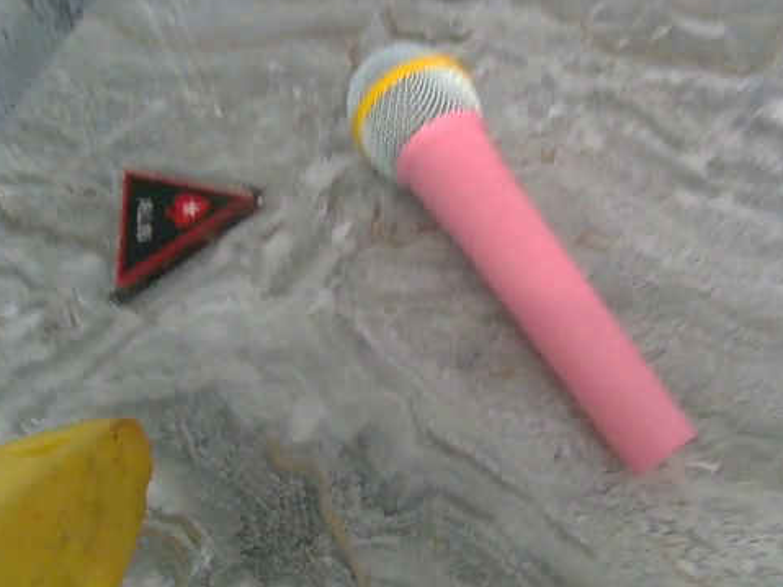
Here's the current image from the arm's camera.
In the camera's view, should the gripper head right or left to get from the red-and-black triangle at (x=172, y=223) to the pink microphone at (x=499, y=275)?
Right
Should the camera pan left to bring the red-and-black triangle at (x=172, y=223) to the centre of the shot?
Yes
